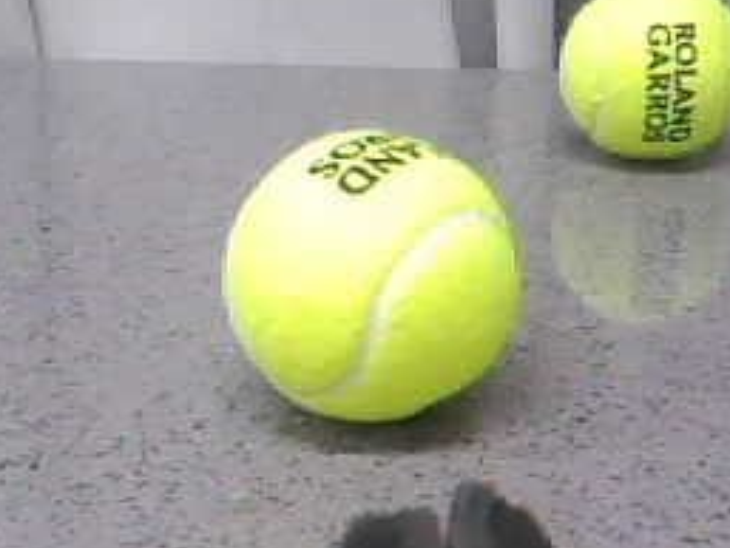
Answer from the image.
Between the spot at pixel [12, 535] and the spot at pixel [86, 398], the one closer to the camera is the spot at pixel [12, 535].
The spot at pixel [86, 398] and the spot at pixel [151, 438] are 2.8 centimeters apart.
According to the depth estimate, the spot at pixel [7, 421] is 34.1 centimeters from the camera.
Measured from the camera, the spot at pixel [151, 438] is 33.1 centimeters away.
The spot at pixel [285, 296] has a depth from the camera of 30.5 centimeters.
